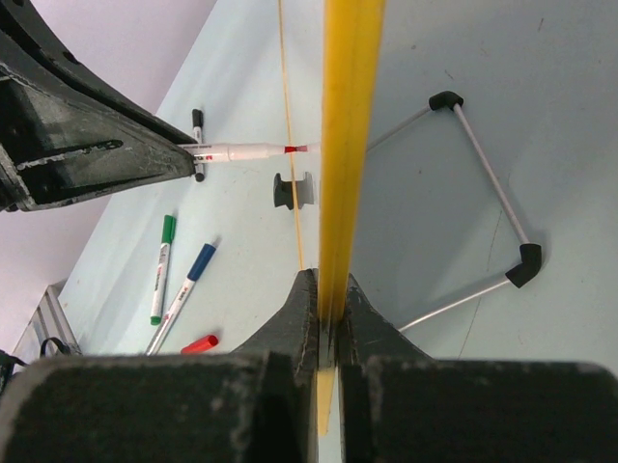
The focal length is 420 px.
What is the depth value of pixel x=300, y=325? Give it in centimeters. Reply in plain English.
Along the camera's viewing axis, pixel x=300, y=325 is 9.3 cm out.
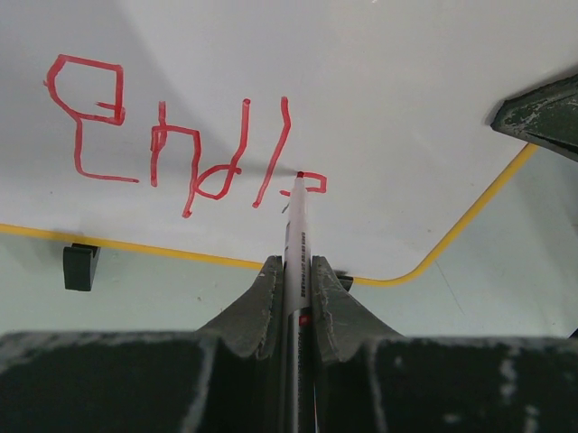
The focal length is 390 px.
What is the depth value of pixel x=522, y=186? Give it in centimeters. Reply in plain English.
Along the camera's viewing axis, pixel x=522, y=186 is 33.3 cm out.
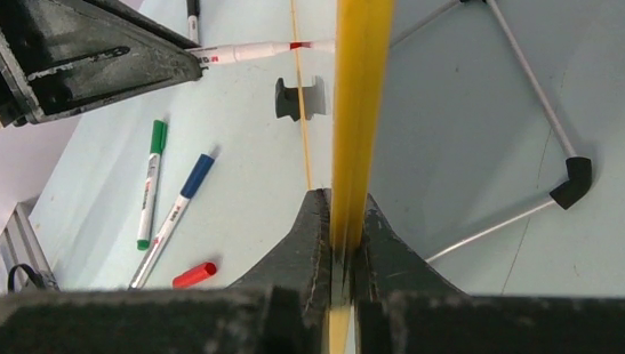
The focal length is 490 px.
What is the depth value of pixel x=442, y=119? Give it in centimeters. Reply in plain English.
Along the camera's viewing axis, pixel x=442, y=119 is 28.0 cm out.
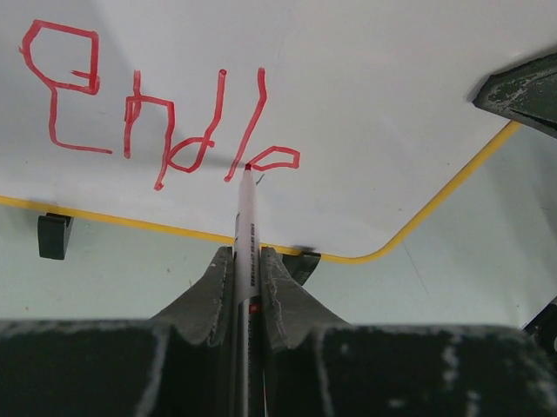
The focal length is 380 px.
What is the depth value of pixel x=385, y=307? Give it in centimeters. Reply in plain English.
Along the camera's viewing axis, pixel x=385, y=307 is 30.5 cm out.
